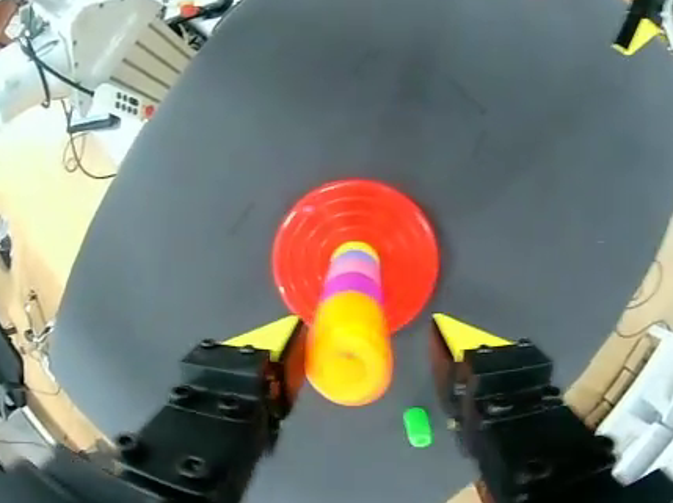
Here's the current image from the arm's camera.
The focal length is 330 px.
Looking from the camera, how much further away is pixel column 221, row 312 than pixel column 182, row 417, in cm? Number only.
30.9
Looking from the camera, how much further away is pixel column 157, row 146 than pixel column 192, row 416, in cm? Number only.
28.5
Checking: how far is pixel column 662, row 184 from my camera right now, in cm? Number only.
29.4
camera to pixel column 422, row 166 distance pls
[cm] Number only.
33.3
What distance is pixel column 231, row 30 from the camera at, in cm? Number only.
32.7
